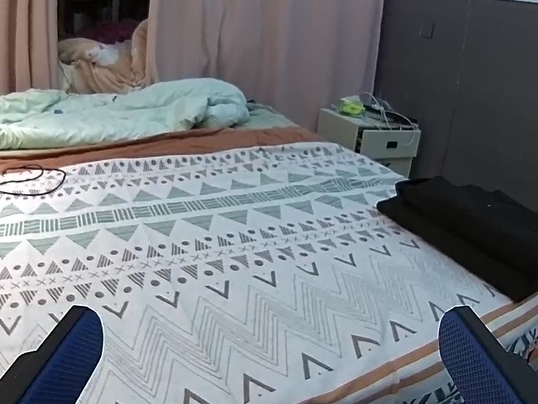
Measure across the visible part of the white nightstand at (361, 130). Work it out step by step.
True size ≈ 56.9 cm
Edge pixels: (319, 113), (416, 153)
Size in the image = √((416 - 319)² + (153 - 113)²) = 105 px
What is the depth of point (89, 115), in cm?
143.8
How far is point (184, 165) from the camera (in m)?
1.131
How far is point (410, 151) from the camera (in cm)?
207.4
